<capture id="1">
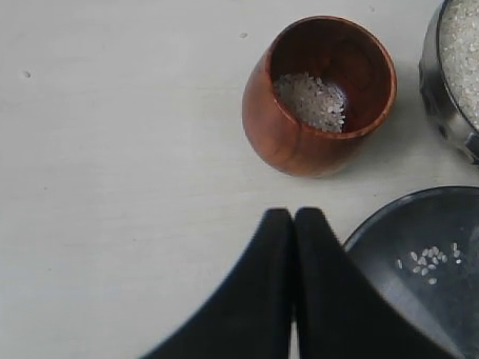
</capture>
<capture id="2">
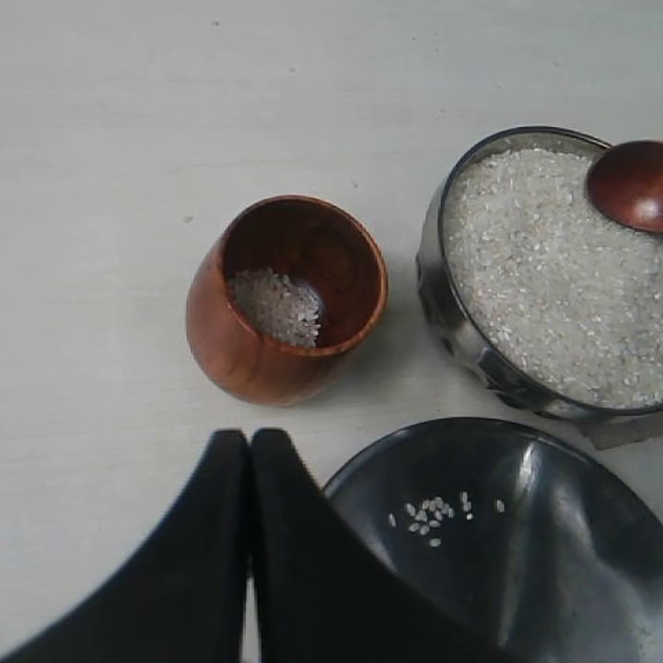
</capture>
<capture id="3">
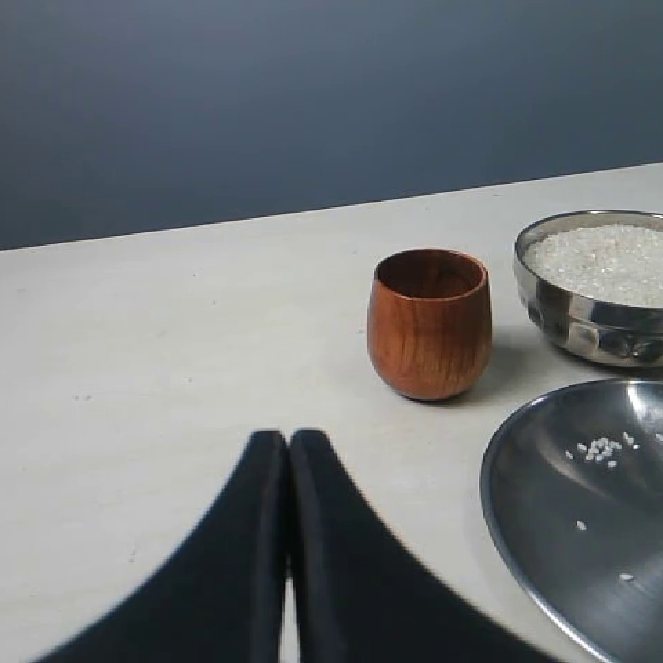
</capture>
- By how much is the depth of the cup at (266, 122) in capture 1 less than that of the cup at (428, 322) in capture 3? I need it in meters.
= 0.131
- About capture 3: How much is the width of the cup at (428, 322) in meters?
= 0.070
